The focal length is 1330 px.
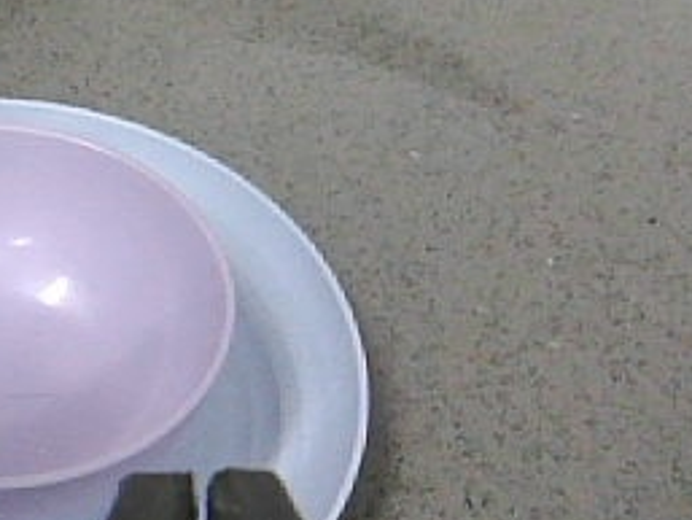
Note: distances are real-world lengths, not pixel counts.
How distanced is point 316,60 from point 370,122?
0.042 metres

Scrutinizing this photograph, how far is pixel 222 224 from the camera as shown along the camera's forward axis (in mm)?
451

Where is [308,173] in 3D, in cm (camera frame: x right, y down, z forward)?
(-1.4, -3.3, 51.1)

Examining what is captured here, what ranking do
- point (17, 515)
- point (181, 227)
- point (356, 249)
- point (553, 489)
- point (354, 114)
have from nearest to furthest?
point (17, 515), point (181, 227), point (553, 489), point (356, 249), point (354, 114)

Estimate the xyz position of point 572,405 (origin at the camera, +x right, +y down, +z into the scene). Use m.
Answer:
(0.074, 0.048, 0.455)

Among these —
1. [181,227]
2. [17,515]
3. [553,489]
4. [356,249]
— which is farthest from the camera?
[356,249]

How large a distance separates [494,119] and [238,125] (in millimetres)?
108

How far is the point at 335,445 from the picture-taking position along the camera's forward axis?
1.291ft

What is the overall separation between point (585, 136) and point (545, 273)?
8.8cm

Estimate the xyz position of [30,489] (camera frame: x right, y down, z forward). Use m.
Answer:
(-0.076, 0.056, 0.320)

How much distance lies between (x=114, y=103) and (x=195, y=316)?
0.514 feet

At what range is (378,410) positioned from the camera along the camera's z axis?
17.14 inches

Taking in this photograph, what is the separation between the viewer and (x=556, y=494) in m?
0.427

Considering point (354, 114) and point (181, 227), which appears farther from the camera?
point (354, 114)

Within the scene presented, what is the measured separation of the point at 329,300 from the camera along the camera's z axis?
42.7 cm

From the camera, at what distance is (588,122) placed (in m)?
0.570

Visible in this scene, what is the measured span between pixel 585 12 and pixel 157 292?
302 millimetres

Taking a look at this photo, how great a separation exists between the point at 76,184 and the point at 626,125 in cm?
25.7

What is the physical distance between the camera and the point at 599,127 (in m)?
0.568

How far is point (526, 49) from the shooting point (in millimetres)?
597

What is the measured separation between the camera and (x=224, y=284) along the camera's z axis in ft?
1.242

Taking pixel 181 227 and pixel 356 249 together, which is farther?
pixel 356 249
